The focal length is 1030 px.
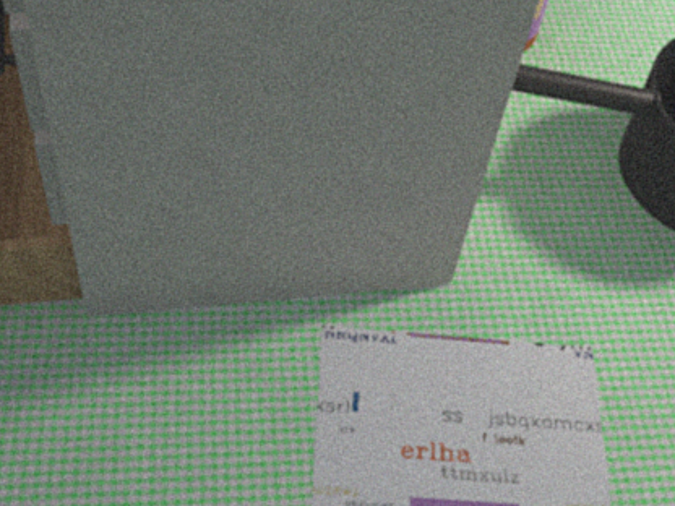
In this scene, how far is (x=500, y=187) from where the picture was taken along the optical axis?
880 millimetres

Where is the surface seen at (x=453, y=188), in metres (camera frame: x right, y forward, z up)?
(0.081, 0.715, 0.044)

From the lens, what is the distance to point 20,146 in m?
0.84

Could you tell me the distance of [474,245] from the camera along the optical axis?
2.753ft

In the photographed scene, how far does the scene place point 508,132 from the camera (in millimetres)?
920

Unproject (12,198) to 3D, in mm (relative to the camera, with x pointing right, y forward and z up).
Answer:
(-252, 813, 42)

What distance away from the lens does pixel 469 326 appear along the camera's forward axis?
79.1 centimetres

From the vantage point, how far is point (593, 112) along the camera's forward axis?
3.100 ft

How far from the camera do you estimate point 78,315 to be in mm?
767

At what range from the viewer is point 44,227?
0.80 meters

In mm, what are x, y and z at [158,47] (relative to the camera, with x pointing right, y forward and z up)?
(-97, 571, 112)

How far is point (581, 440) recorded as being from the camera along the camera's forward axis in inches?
29.14
